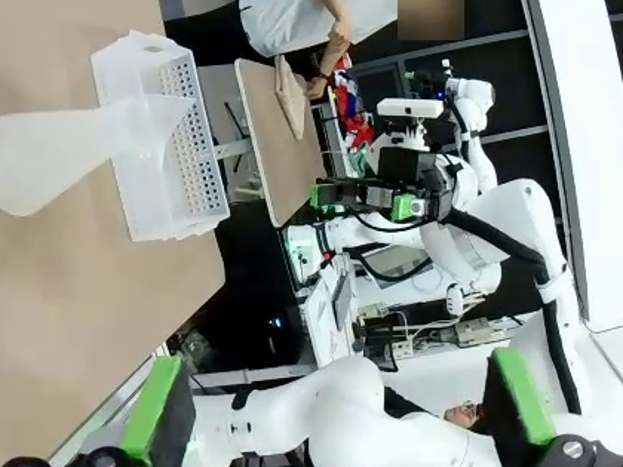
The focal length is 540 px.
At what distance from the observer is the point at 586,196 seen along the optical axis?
4.31 metres

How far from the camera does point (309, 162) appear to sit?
2517 millimetres

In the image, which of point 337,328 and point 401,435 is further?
point 337,328

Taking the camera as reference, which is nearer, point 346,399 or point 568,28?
point 346,399

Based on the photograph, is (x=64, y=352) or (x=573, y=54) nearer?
(x=64, y=352)

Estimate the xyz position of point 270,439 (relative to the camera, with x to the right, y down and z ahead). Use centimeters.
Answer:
(-6.7, 32.8, 81.2)

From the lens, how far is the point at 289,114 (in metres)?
2.25

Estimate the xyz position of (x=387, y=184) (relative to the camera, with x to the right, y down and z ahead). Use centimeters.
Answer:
(8.6, -5.5, 60.1)

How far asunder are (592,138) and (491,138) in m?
0.95

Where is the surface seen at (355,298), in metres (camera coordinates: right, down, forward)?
(0.233, 0.352, 2.869)

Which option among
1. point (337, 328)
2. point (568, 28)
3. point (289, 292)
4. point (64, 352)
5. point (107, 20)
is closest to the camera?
point (64, 352)

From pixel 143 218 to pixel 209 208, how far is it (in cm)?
19.5

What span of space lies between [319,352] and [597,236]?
11.453ft

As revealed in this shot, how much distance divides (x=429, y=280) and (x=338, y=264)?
718 mm

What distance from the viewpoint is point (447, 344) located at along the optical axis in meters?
4.78

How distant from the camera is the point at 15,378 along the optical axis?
440 mm

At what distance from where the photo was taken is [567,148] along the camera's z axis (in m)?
4.29

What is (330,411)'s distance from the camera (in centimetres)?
74.7

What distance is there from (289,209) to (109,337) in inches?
57.45

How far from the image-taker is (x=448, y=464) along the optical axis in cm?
73.9

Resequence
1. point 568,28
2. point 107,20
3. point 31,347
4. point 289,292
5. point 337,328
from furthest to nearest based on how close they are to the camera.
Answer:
1. point 568,28
2. point 337,328
3. point 289,292
4. point 107,20
5. point 31,347

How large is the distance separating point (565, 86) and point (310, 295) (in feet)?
11.28

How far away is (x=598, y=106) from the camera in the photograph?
4.14m
